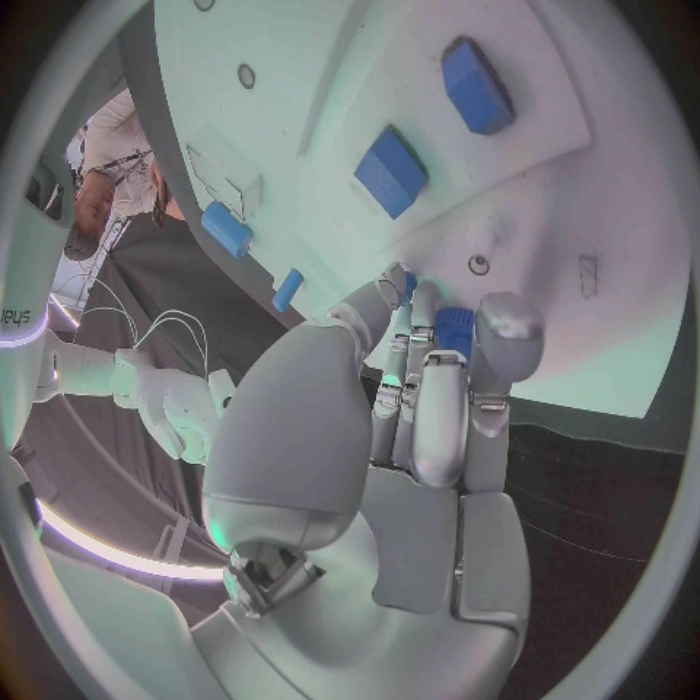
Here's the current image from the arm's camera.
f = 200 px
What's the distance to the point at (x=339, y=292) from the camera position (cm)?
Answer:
about 19.7 cm
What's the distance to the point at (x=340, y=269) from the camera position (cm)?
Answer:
about 17.0 cm
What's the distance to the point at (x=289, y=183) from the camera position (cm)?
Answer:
about 11.6 cm
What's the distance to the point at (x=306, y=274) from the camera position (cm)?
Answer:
about 20.0 cm
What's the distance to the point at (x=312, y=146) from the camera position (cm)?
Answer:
about 8.3 cm
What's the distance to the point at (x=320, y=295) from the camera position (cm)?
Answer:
about 22.2 cm
